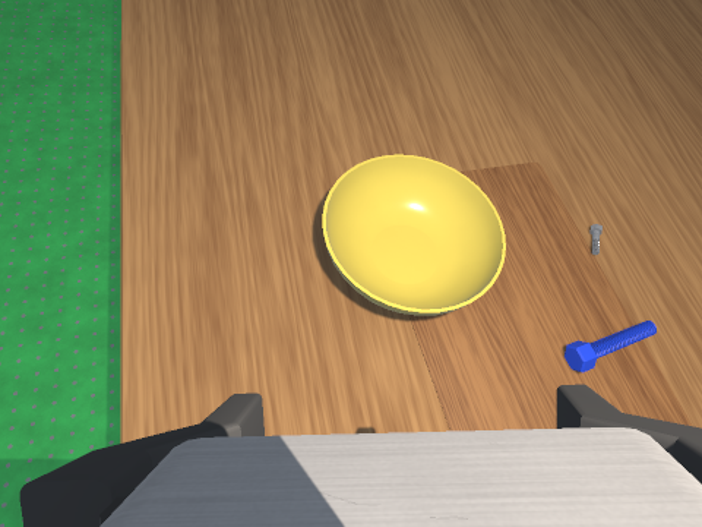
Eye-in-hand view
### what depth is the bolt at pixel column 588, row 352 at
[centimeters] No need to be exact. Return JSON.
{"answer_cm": 41}

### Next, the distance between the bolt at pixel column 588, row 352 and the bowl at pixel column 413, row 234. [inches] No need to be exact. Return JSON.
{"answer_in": 8}

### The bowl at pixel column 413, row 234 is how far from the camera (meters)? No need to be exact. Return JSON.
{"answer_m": 0.48}

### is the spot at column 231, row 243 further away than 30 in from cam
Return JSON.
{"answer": false}

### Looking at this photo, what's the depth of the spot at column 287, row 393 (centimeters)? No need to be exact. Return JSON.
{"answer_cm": 39}

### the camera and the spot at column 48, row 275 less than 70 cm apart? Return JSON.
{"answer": false}

